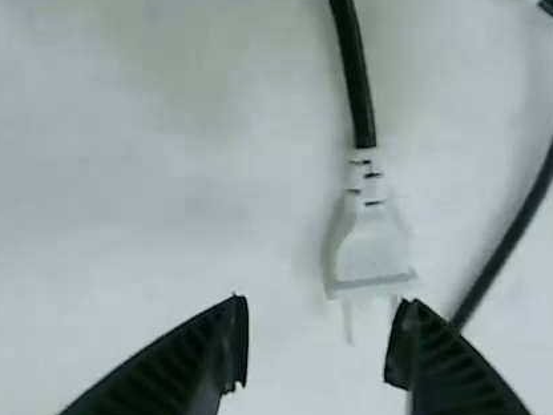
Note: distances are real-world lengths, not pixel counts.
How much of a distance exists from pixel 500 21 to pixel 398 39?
0.024 metres

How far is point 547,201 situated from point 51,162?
0.130 metres

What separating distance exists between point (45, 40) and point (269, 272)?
80 millimetres

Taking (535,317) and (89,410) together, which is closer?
(89,410)

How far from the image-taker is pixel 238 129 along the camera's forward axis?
0.151 metres

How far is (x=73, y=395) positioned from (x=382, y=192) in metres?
0.109

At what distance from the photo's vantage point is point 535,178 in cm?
15.9

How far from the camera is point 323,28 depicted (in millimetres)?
143

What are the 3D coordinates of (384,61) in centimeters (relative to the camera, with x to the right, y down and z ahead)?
(2.6, -3.5, 14.7)

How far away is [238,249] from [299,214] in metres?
0.019

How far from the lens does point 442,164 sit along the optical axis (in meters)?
0.156

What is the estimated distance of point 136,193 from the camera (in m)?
0.156

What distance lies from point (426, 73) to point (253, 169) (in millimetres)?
49

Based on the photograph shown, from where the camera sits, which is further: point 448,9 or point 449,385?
point 448,9

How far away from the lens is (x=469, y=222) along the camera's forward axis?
6.42 inches

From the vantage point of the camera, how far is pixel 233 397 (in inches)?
7.07

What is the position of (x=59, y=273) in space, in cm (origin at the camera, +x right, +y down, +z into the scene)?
(-5.9, 1.8, 16.3)

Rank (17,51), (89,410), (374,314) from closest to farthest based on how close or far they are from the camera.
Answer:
(89,410)
(17,51)
(374,314)

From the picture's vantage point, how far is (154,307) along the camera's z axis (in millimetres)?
168

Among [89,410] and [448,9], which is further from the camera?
[448,9]

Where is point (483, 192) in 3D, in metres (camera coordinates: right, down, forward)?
(0.055, -0.004, 0.160)

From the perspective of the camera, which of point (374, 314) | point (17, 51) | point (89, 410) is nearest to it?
point (89, 410)

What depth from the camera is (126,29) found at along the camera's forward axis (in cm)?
14.2
